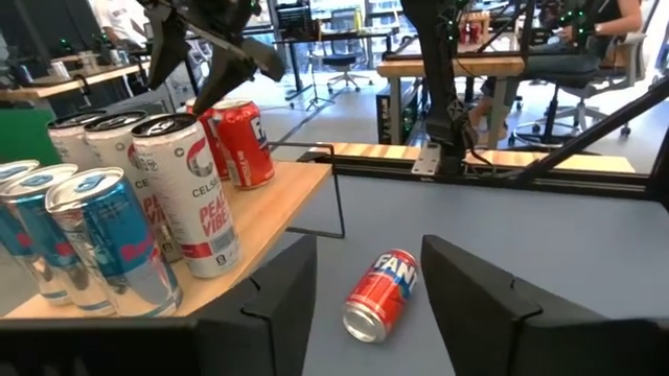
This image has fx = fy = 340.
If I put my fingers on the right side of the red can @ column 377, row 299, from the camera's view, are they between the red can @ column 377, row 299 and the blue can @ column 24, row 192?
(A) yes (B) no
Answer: B
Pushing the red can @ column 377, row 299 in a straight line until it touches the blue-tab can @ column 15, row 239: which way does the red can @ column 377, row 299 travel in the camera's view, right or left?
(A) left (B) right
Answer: A
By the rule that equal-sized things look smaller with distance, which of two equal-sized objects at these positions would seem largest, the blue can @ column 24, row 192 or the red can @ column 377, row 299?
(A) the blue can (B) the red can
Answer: A
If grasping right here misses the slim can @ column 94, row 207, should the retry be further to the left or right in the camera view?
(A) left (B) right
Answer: A
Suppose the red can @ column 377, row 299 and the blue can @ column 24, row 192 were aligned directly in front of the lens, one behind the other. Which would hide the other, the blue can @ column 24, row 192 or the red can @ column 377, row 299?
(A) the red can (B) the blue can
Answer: B
